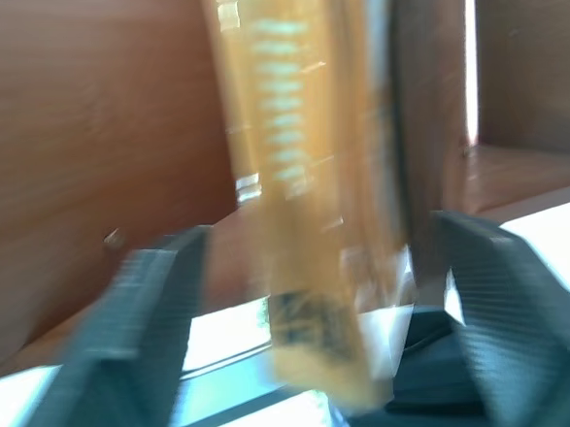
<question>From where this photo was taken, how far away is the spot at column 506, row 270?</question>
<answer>The depth is 75 millimetres.</answer>
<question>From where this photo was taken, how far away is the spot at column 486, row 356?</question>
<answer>The depth is 84 millimetres.</answer>
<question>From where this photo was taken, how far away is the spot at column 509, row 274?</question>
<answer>The depth is 73 millimetres.</answer>
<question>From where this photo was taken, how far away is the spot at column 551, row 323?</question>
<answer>The depth is 64 millimetres.</answer>
